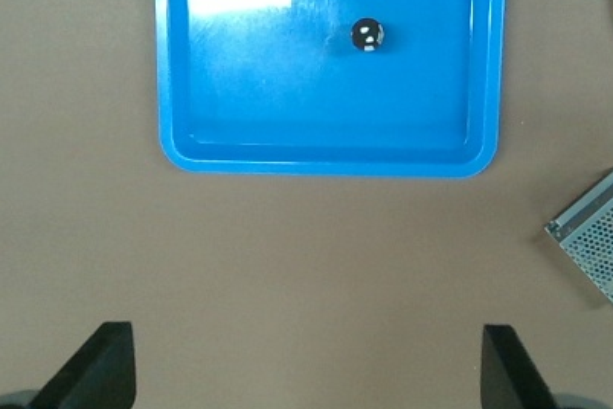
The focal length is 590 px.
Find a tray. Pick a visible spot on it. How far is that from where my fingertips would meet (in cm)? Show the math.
Where the fingertips would meet: at (307, 356), depth ≈ 16.4 cm
Tray: at (249, 89), depth ≈ 60.5 cm
Forward = object depth - fingertip depth = 60.5 - 16.4 = 44.1 cm
Right of the fingertips ≈ -8.7 cm
Down from the fingertips ≈ -10.7 cm
Straight-line distance = sqrt(forward^2 + right^2 + down^2) = sqrt(44.1^2 + (-8.7)^2 + (-10.7)^2) = 46.2 cm
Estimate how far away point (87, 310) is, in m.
0.648
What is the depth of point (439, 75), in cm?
59.7
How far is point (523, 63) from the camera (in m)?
0.594
